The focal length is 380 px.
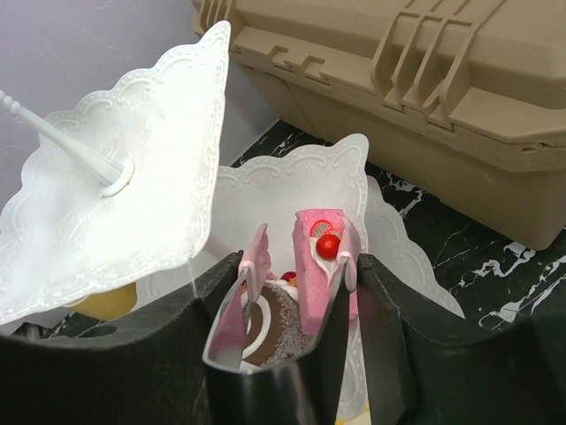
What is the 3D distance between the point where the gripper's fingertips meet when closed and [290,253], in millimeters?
125

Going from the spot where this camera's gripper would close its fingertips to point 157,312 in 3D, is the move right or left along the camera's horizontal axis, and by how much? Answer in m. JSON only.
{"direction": "left", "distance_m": 0.035}

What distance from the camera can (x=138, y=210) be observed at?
170mm

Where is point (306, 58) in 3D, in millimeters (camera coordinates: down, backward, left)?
(-124, -310, -19)

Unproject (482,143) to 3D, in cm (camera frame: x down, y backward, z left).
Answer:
(-3.9, -20.6, -11.2)

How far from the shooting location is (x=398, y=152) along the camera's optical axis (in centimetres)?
35.5

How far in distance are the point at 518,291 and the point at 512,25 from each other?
22.4 centimetres

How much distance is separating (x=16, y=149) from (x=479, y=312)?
1.796 ft

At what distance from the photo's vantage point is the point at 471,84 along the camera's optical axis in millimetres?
206

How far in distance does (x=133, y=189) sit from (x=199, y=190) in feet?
0.17

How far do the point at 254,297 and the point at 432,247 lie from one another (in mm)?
277

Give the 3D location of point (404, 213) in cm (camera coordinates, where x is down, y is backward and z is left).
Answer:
(0.1, -40.4, -13.2)

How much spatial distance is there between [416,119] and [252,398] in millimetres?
213

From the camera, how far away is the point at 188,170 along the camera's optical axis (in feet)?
0.53

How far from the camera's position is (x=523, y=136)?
181 mm

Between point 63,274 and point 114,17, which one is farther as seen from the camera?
point 114,17

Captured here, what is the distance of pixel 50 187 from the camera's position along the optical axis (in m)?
0.22

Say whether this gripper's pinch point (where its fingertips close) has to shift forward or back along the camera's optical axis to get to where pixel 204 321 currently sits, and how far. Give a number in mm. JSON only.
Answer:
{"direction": "back", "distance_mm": 54}

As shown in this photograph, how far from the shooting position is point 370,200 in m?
0.41

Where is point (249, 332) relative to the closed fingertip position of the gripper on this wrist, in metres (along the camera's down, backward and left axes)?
(0.050, -0.074, 0.025)

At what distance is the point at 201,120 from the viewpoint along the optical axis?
0.577 ft

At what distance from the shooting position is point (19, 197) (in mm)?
225

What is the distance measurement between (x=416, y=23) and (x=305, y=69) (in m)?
0.12

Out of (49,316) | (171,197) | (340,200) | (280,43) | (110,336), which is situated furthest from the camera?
(49,316)

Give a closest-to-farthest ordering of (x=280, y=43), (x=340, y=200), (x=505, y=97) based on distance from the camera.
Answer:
(x=505, y=97) < (x=340, y=200) < (x=280, y=43)

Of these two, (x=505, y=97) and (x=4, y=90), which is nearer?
(x=505, y=97)
